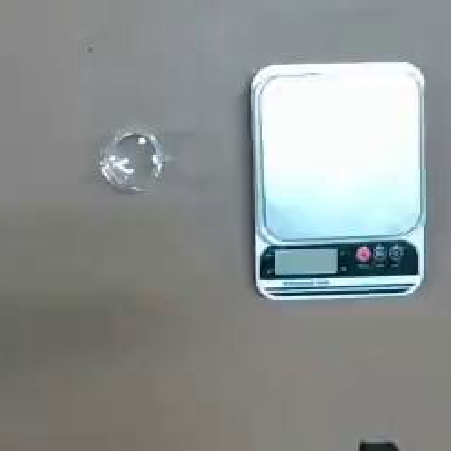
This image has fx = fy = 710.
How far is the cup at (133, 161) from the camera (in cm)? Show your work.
Actual size ≈ 5.8 cm
Edge pixels: (99, 161), (164, 161)
Apparent size = 164 − 99 = 65 px
Depth = focal length × actual size ÷ apparent size = 710 × 5.8 ÷ 65 = 63.4 cm
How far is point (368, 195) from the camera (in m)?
0.60
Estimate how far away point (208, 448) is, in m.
0.65
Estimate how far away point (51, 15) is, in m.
0.61
